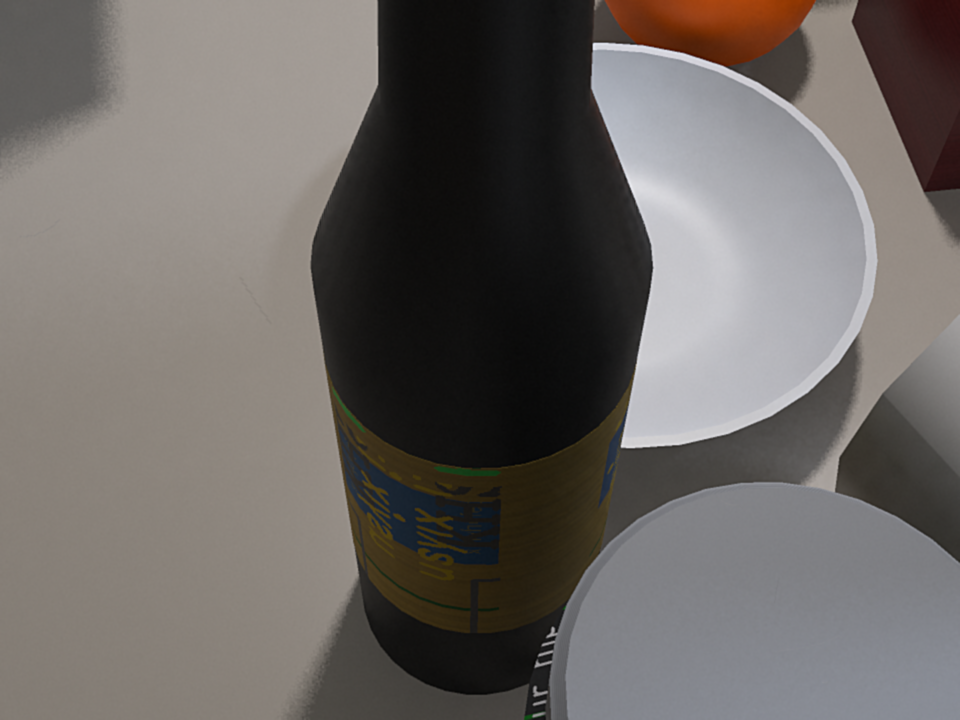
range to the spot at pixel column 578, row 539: 10.8 inches
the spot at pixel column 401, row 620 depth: 12.0 inches
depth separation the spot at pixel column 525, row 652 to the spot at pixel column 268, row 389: 2.7 inches
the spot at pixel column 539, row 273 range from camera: 7.9 inches
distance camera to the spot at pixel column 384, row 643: 13.0 inches
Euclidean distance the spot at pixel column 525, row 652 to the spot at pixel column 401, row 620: 1.2 inches
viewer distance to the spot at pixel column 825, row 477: 14.3 inches
